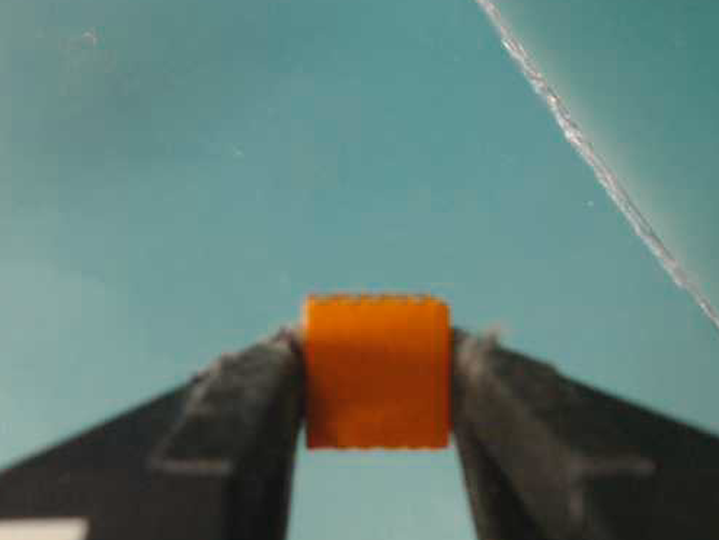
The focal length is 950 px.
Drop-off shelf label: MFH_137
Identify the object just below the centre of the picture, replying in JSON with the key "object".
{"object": "orange block"}
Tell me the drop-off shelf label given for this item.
The drop-off shelf label is MFH_137.
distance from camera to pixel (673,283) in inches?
14.4
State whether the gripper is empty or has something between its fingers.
The gripper has something between its fingers.
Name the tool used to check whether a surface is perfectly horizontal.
A spirit level
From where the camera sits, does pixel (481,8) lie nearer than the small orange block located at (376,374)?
No.
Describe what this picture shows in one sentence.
Two dark gripper fingers hold an orange block in front of a teal surface, with a thin pale line running diagonally across the upper right.
